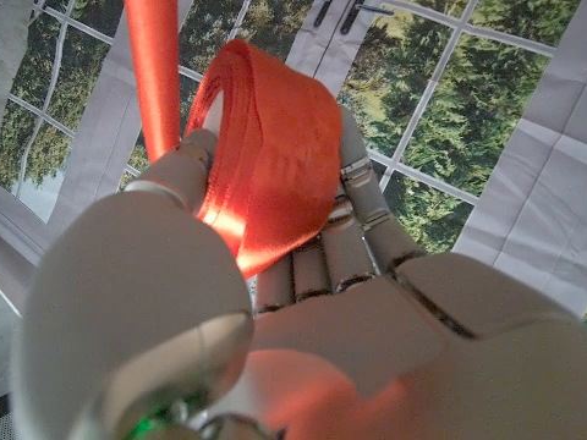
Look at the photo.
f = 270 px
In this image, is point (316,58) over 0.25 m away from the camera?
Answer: Yes.
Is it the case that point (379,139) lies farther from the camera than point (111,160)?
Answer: No.
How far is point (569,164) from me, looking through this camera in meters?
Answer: 0.375 m.
